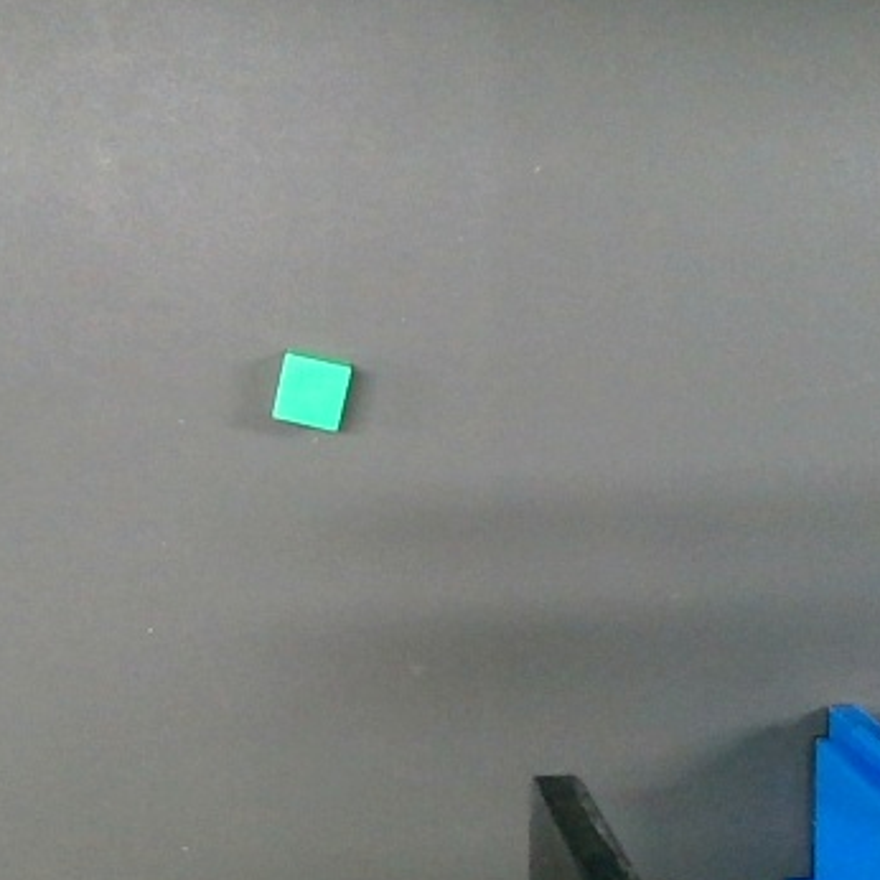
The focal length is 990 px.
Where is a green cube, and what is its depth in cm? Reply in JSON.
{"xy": [314, 382], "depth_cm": 53.4}
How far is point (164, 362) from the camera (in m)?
0.555
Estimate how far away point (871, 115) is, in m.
0.521
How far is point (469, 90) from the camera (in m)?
0.523
